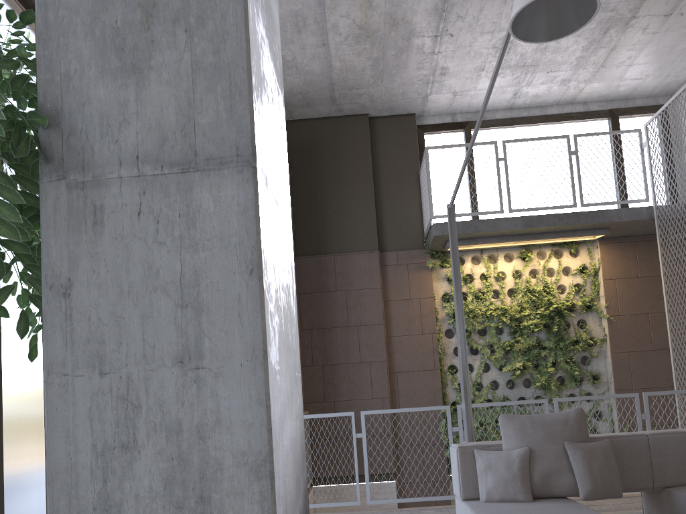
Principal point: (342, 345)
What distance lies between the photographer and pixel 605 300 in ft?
26.2

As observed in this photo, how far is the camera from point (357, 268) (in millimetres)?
8099

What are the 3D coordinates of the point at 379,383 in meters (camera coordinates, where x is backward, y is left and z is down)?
(-7.96, -0.49, 0.52)

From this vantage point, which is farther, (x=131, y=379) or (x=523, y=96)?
(x=523, y=96)

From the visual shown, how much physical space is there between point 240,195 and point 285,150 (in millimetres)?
539

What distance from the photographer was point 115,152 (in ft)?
3.55

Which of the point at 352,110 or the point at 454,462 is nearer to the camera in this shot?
the point at 454,462

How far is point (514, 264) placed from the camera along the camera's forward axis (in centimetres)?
827

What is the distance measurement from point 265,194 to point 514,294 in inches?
296

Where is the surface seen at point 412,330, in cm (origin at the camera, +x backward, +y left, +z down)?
(-812, -96, -21)

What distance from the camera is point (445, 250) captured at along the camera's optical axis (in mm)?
7995

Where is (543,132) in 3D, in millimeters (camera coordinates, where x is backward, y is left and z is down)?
(-8427, -2878, -3053)

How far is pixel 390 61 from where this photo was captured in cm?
703

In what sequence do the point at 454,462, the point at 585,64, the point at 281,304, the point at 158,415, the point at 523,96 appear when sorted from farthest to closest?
the point at 523,96 → the point at 585,64 → the point at 454,462 → the point at 281,304 → the point at 158,415

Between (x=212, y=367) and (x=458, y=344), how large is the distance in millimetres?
4025

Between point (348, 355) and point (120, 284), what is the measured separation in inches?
274

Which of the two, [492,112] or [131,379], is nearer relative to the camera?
[131,379]

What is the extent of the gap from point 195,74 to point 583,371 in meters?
7.92

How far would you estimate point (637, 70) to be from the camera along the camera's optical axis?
25.0 feet

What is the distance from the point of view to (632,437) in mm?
3840

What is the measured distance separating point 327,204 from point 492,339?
9.72 ft

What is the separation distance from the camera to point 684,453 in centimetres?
381

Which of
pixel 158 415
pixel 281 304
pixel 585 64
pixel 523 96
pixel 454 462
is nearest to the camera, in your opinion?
pixel 158 415
